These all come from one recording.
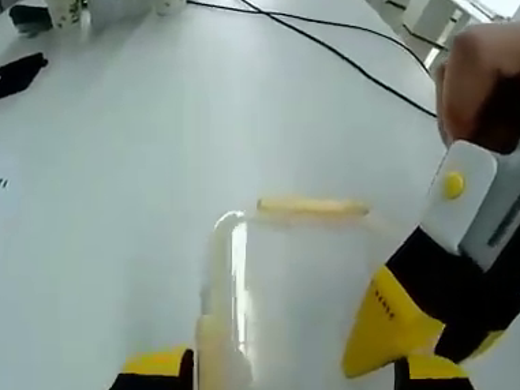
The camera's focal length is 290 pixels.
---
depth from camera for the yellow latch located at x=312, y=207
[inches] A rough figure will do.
9 inches
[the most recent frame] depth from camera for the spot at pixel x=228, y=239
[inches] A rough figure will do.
8 inches
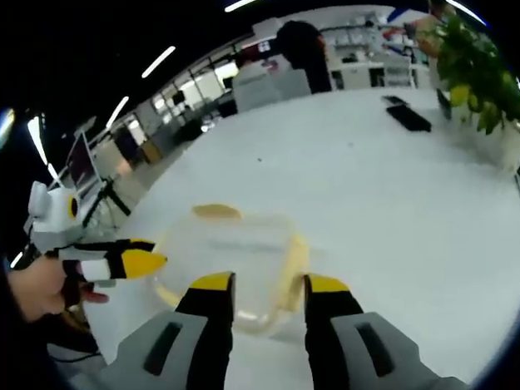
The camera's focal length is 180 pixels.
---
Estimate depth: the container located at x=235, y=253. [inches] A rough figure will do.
9 inches
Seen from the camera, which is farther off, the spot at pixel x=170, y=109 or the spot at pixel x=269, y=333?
the spot at pixel x=170, y=109
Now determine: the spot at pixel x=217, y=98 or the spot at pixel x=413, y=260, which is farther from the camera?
the spot at pixel x=217, y=98
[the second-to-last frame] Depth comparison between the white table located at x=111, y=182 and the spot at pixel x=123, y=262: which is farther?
the white table located at x=111, y=182
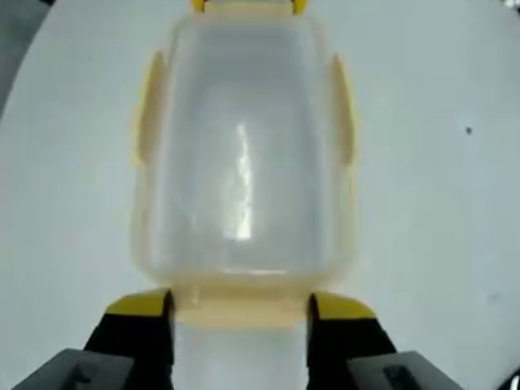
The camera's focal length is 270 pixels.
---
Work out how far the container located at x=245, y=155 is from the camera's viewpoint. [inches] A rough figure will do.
7 inches
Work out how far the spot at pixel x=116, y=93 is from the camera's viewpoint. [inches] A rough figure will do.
9 inches
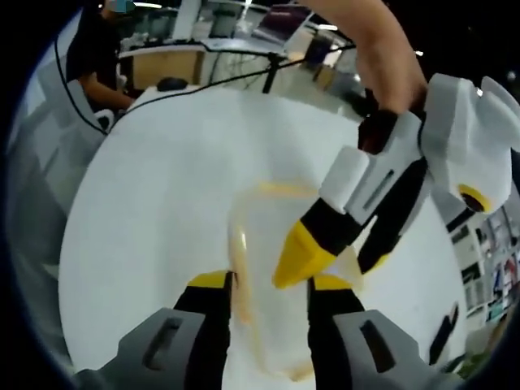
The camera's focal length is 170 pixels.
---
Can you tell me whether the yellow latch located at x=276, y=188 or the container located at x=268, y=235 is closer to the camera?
the container
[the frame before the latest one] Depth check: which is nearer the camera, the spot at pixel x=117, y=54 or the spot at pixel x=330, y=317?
the spot at pixel x=330, y=317
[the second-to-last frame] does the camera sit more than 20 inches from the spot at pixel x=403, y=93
no
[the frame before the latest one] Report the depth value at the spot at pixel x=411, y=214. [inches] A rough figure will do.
9 inches
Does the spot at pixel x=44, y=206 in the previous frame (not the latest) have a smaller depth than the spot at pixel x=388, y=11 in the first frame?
yes
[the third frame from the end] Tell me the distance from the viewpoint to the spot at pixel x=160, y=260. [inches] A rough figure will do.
6 inches
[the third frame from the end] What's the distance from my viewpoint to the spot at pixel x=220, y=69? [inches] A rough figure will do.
165 inches
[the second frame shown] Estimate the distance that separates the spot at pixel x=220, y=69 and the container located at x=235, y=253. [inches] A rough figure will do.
221 inches
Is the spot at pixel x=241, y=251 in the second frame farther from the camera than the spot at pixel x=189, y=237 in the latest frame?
yes
